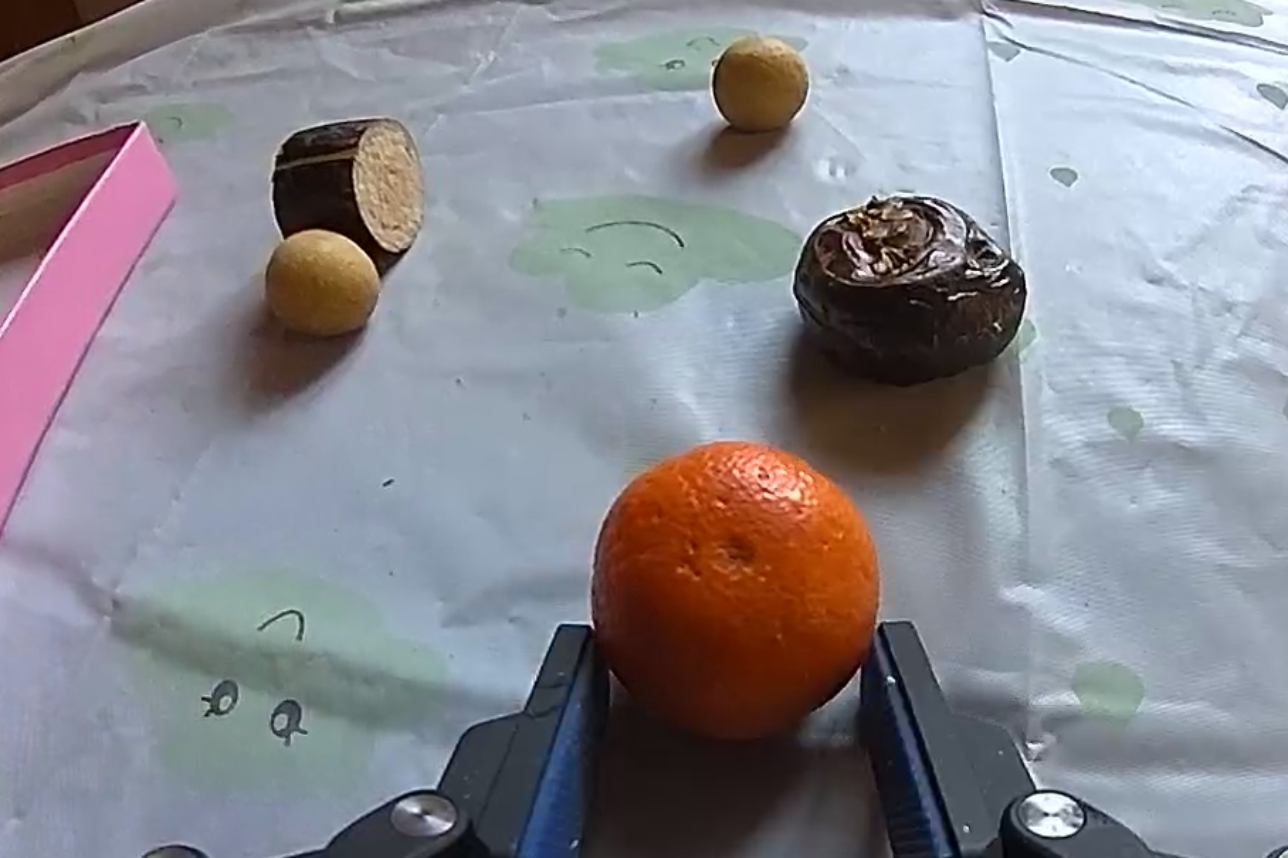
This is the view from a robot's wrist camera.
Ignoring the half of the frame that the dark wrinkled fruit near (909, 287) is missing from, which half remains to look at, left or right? Right.
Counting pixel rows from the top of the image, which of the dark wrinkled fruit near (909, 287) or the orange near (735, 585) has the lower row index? The dark wrinkled fruit.
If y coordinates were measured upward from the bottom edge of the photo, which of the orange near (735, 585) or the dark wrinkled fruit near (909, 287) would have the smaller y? The orange.
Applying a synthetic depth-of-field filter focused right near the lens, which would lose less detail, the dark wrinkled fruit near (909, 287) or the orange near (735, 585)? The orange.
